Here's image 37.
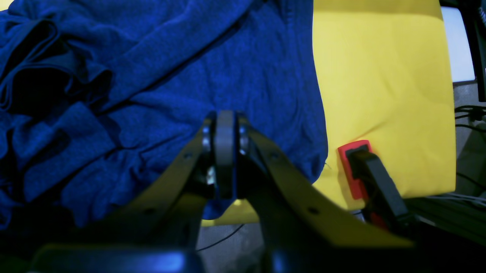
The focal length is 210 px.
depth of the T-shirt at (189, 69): 19.3 cm
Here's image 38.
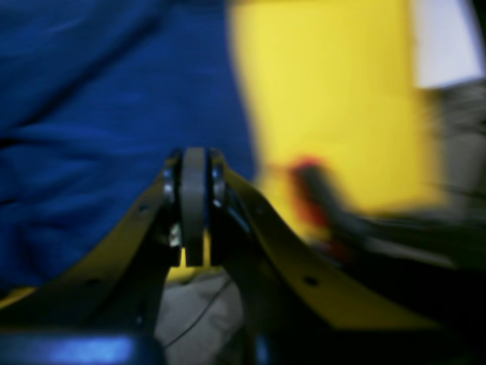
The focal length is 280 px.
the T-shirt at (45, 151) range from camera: 18.8 cm
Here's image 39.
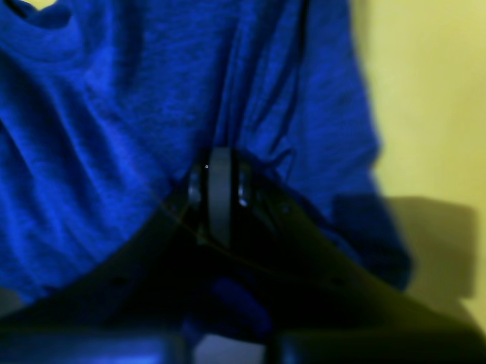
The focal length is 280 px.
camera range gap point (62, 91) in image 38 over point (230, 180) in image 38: 9.1 cm
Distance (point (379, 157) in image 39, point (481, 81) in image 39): 3.3 cm
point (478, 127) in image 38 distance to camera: 26.3 cm
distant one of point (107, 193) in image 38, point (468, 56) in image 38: point (468, 56) in image 38
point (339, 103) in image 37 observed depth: 19.8 cm
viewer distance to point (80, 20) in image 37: 17.7 cm
